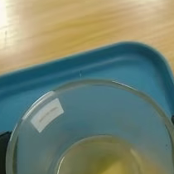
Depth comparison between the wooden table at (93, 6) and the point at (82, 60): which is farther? The wooden table at (93, 6)
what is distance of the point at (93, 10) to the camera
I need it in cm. Around 25.8 centimeters
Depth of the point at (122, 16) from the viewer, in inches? Around 9.9 inches
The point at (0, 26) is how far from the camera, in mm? Around 260 millimeters
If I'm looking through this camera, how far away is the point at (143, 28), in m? Around 0.244 meters
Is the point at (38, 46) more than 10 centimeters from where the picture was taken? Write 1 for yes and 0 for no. 1
